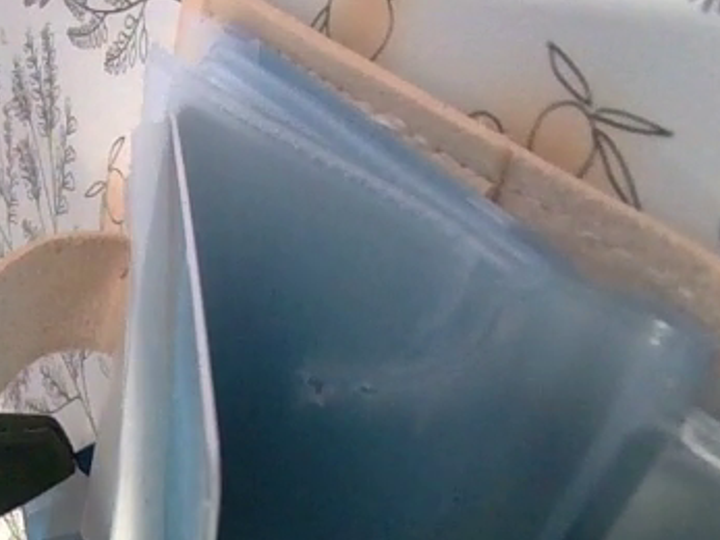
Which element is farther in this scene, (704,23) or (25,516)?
(25,516)

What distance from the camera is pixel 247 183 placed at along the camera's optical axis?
0.114 m

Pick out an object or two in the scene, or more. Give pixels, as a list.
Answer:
- thin leaf (187, 383)

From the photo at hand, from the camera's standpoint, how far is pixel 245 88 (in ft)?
0.371

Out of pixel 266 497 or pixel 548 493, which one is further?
pixel 266 497

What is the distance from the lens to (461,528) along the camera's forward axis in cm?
8.8

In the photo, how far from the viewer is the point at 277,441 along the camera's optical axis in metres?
0.111

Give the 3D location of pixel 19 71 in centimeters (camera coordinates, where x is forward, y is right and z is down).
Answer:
(18.4, -7.2, -4.2)

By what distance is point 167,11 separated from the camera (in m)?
0.131

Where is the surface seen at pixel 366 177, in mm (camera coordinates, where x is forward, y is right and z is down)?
(97, 0, -9)

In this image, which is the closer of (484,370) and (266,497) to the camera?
(484,370)

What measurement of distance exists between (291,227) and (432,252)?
0.91 inches

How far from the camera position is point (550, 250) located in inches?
3.12

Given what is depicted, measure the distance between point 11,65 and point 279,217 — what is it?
0.356ft

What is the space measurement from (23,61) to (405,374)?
127 mm

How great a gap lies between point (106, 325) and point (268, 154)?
2.03 inches

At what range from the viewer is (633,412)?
7.4 centimetres

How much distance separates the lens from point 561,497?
0.079 metres
